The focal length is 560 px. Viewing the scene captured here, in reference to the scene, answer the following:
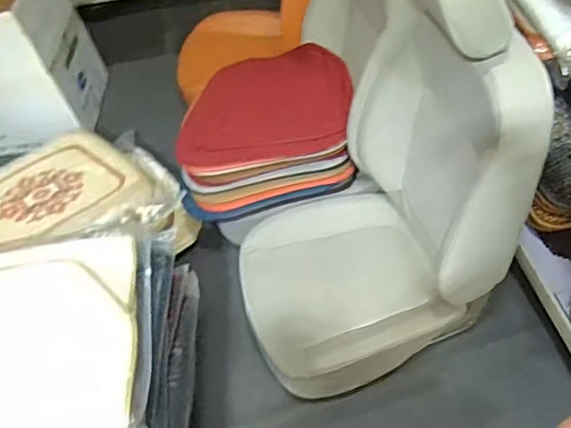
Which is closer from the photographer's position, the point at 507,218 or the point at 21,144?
the point at 507,218

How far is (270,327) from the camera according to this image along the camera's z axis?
133.2 cm

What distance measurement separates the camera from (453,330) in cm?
130.2

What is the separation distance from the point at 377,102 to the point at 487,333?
2.071 feet

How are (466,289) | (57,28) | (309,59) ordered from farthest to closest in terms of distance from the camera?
(57,28) > (309,59) > (466,289)

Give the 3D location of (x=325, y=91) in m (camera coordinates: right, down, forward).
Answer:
(0.127, -0.364, 1.666)

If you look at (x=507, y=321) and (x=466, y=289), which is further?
(x=507, y=321)

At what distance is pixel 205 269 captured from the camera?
65.78 inches

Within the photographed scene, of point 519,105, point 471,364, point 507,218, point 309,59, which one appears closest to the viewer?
point 519,105

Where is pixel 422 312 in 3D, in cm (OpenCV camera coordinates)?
(33.5, 24.0, 132.3)

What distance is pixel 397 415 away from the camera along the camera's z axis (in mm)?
1286

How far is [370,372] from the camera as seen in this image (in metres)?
1.316

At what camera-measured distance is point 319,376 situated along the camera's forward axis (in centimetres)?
131.8

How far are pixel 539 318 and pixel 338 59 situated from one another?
37.64 inches

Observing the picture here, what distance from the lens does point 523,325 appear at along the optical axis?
1.277m

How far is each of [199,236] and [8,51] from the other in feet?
2.530

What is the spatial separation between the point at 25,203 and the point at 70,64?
0.566m

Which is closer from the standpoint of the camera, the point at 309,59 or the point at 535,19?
the point at 535,19

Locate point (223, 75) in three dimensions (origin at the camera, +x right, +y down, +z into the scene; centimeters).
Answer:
(-16.2, -39.4, 165.9)

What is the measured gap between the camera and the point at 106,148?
184.2cm

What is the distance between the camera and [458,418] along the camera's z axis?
1.250m

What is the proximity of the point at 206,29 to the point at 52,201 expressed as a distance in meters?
0.738

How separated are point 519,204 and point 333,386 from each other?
618 mm
